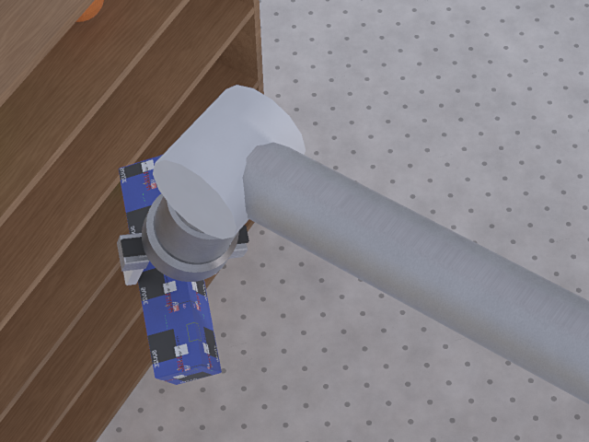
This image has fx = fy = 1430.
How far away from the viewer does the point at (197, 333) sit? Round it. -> 1.1 m.
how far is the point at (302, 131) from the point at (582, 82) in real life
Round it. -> 0.5 m.
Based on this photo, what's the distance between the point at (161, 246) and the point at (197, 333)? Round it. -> 0.1 m.
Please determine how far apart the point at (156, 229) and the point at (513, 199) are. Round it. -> 1.2 m.
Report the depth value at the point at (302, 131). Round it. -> 2.3 m.
